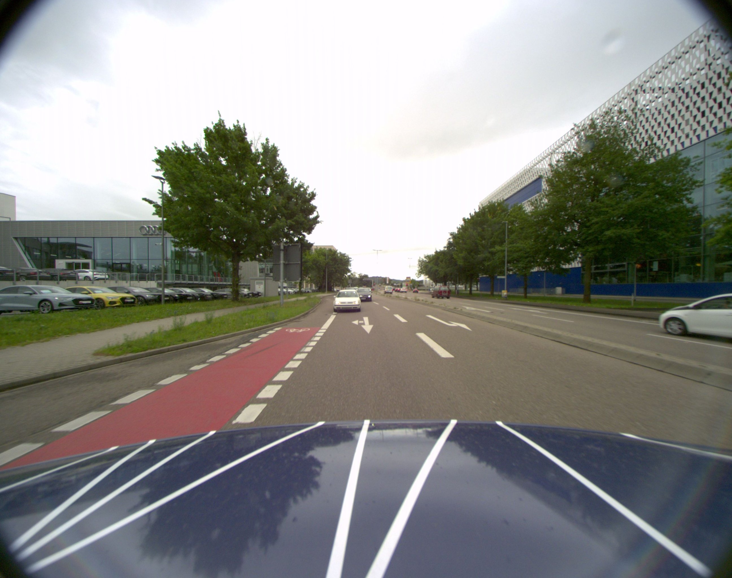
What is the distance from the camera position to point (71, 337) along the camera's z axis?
26.6 ft

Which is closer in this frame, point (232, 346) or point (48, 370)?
point (48, 370)

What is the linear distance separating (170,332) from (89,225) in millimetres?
46870

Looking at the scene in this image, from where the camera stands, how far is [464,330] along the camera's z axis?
30.9ft

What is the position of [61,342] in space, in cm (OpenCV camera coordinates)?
(-897, 148, 754)

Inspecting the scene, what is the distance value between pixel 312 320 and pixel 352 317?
2.27 metres

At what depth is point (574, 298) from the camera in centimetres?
3207

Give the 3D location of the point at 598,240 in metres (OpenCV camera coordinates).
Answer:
(22.83, -5.08, 25.40)

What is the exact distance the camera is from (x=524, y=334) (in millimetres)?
8245

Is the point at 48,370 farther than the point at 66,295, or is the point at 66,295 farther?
the point at 66,295

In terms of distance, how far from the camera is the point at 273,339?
872 centimetres

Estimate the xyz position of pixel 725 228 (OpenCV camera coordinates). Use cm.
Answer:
(1846, -328, 1327)

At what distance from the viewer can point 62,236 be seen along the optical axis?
38823 millimetres

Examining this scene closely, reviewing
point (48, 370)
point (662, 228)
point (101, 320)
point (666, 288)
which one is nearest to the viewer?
point (48, 370)

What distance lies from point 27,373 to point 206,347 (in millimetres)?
3242

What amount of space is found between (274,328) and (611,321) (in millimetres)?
16580

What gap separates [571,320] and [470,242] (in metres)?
31.6

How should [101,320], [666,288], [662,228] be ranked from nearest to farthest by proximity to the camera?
[101,320] < [662,228] < [666,288]

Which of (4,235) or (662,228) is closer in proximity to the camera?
(662,228)

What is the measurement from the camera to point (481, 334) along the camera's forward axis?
8605 millimetres

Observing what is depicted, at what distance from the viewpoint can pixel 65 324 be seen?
9.51 m

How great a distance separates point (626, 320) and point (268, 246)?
24.1 meters

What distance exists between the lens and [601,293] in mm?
39500
